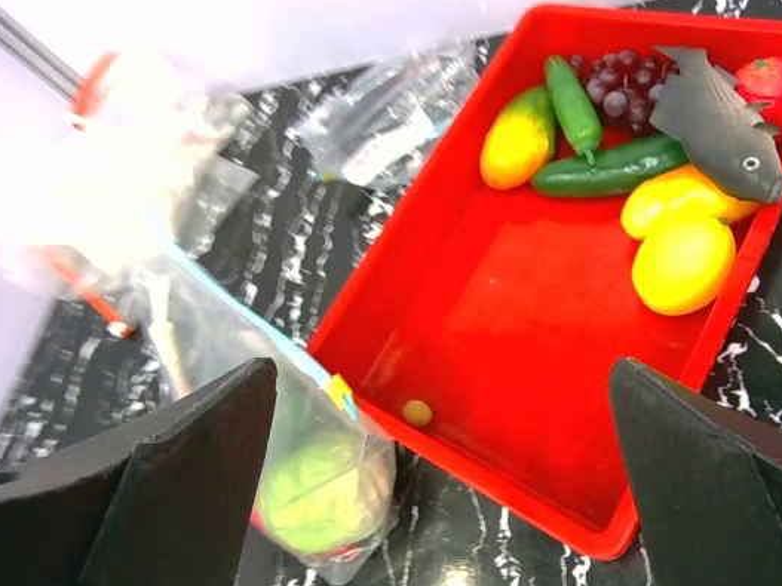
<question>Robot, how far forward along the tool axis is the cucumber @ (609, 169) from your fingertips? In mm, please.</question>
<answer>That'd be 324 millimetres.</answer>
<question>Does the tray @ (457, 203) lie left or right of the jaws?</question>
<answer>I'd say right.</answer>
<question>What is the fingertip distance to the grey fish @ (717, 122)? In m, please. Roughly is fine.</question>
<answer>I'd put it at 0.37 metres.</answer>
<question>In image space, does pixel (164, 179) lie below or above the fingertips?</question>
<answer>In the 2D image, pixel (164, 179) is above the fingertips.</answer>
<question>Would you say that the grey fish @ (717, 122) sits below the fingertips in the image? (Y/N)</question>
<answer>N.</answer>
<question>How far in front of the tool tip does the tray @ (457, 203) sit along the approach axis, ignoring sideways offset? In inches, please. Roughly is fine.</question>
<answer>Looks like 14 inches.</answer>
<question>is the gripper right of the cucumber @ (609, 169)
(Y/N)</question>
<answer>N</answer>
